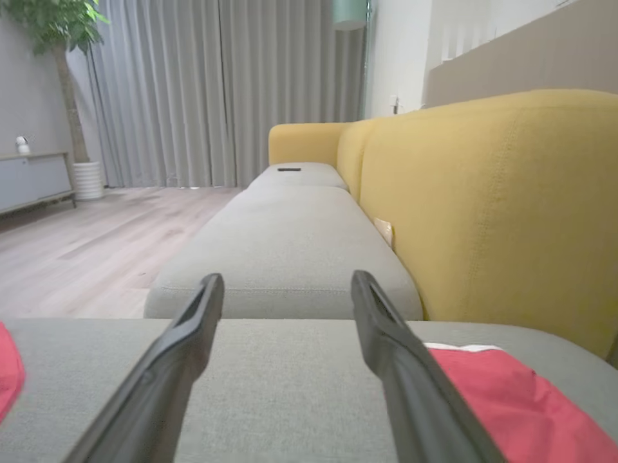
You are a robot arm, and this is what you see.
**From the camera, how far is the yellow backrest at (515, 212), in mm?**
491

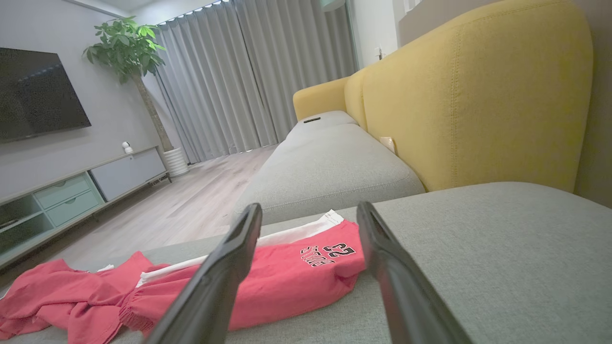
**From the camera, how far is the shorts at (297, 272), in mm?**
244

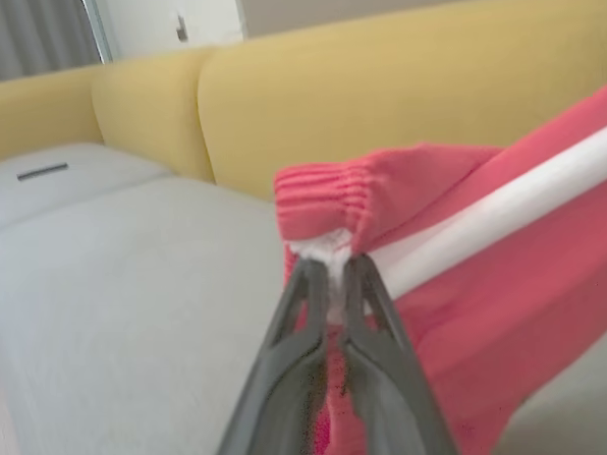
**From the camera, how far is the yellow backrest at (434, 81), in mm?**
694

